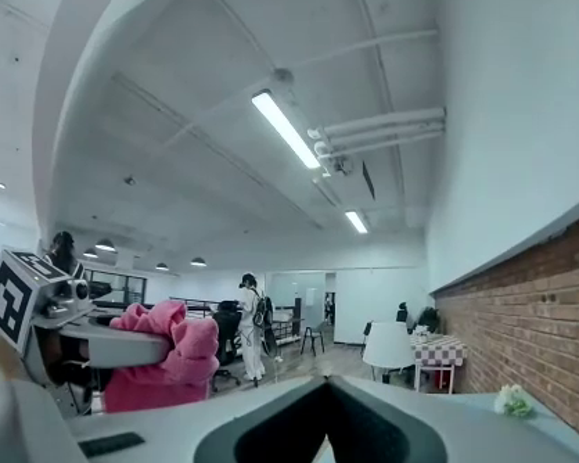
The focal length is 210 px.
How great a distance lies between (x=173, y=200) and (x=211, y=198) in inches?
35.85

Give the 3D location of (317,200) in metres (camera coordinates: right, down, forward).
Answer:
(0.561, -0.639, 4.226)

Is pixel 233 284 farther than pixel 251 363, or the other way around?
pixel 233 284

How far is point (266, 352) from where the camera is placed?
2.733 meters

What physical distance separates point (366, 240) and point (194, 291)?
5054 mm

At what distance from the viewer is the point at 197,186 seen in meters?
4.030

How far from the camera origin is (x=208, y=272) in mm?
6216

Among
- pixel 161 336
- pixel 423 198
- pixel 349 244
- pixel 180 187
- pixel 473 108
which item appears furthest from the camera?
pixel 349 244

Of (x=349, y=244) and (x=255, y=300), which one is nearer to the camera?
(x=255, y=300)

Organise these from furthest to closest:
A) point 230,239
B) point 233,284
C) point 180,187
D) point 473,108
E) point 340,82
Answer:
1. point 230,239
2. point 233,284
3. point 180,187
4. point 340,82
5. point 473,108

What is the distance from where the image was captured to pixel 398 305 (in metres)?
4.028

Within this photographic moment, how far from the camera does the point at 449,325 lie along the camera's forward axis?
6.832 ft

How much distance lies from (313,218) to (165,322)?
4.898m

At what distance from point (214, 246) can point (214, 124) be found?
4527 millimetres

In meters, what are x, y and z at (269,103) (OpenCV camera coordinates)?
(-0.202, -1.109, 1.741)

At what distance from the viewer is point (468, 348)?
1239mm

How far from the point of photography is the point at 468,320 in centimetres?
133.7

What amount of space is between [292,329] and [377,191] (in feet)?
12.343

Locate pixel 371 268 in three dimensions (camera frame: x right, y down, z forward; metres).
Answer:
(1.920, 0.837, 4.558)

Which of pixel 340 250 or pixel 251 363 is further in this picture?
pixel 340 250

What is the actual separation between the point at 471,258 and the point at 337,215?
3701mm

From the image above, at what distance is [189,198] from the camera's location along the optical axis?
449.5 centimetres

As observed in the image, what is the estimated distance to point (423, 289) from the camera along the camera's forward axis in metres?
3.875
